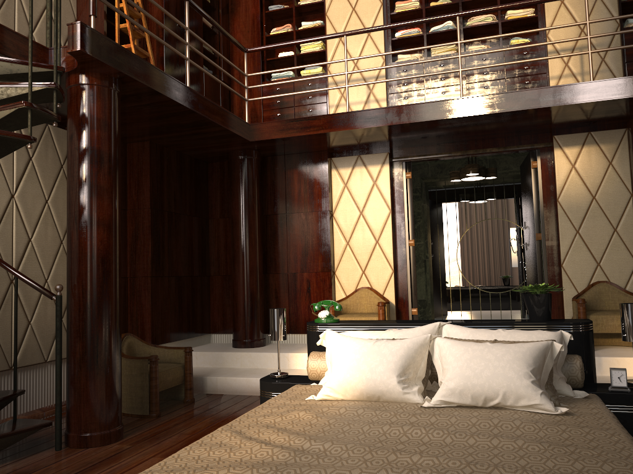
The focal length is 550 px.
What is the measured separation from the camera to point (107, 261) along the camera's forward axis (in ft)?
10.7

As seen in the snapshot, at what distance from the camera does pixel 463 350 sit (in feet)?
7.56

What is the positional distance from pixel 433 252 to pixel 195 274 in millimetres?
3149

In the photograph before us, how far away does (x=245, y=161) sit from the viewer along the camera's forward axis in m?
5.37

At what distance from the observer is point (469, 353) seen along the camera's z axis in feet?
7.49

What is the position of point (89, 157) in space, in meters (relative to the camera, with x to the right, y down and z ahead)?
(-1.35, -0.48, 3.26)

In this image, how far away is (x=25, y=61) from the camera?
3003 mm

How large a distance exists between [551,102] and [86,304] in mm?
3647

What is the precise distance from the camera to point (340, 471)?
4.94ft

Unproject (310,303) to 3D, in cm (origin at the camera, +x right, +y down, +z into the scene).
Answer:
(-6, 66, 546)

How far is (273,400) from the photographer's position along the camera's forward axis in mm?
2489

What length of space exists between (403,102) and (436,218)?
2.11 m

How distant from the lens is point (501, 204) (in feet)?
22.6

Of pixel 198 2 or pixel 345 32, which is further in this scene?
pixel 198 2

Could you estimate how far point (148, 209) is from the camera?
4871mm

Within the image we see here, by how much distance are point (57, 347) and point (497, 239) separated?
17.5ft

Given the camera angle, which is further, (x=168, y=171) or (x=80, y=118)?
(x=168, y=171)

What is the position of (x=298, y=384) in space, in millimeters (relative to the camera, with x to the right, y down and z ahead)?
(-98, 795, 2954)

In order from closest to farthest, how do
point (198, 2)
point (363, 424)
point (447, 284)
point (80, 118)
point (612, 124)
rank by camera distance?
1. point (363, 424)
2. point (80, 118)
3. point (612, 124)
4. point (198, 2)
5. point (447, 284)

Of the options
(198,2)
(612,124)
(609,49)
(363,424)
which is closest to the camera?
(363,424)

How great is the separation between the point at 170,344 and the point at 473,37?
4264 mm

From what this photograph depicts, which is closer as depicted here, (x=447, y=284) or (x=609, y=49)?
(x=609, y=49)

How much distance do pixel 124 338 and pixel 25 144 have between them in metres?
1.87
